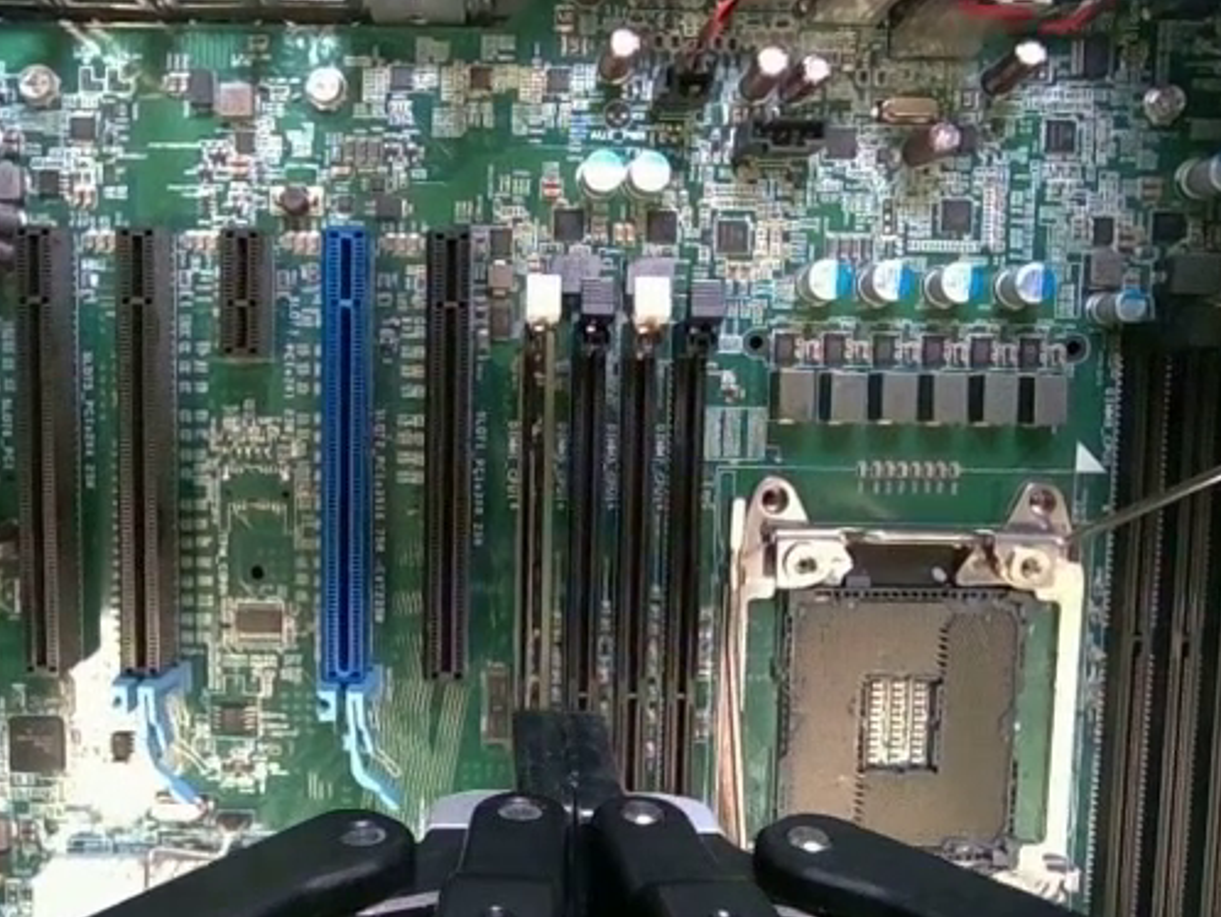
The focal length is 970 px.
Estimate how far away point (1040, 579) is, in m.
0.195
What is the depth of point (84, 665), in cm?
20.1
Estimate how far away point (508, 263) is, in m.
0.195
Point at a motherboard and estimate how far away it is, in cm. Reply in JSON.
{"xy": [266, 582], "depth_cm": 20.0}
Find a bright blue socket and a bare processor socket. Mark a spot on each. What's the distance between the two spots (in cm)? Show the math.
Bright blue socket: at (344, 457), depth ≈ 19.2 cm
Bare processor socket: at (901, 692), depth ≈ 20.1 cm
Difference in the image plane ≈ 12.5 cm
Depth difference = 20.1 − 19.2 = 0.9 cm
Straight-line distance = √(difference in the image plane² + depth difference²) = √(12.5² + 0.9²) = 12.5 cm
